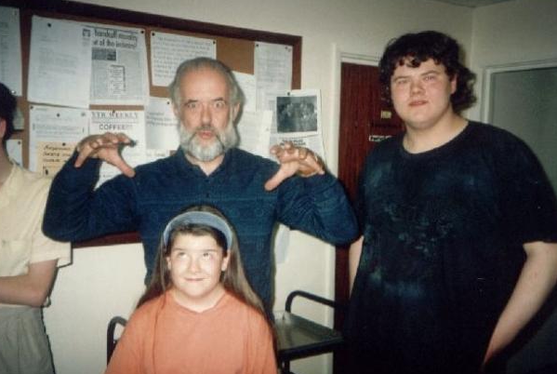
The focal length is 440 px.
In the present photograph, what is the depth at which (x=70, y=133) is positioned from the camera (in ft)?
5.84

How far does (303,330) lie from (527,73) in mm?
2195

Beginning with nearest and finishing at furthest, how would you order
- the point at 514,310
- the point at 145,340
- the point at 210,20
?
the point at 145,340 → the point at 514,310 → the point at 210,20

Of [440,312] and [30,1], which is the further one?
[30,1]

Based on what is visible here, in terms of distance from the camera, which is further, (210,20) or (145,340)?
(210,20)

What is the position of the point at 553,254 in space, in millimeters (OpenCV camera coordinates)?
(751, 184, 1222)

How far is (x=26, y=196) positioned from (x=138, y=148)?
66cm

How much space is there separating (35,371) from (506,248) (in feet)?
4.71

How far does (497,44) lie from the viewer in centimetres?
284

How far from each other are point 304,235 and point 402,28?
1.34 m

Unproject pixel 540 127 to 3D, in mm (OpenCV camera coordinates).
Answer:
(1676, -377, 2866)

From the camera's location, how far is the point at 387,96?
1620 mm

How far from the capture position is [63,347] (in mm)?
1823

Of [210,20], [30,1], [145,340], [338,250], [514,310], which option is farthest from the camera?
[338,250]

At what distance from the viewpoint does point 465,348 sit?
1.28m

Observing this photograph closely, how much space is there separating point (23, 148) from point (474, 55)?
8.87 ft

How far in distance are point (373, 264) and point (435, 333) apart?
261 mm

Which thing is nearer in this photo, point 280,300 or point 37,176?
point 37,176

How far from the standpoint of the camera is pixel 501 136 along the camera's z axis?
1.26 metres

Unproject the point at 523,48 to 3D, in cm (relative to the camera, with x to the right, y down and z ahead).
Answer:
(149, -84, 272)

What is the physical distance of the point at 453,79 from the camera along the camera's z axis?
1408mm

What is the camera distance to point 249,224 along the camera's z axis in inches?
48.3

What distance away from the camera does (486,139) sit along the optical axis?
49.9 inches
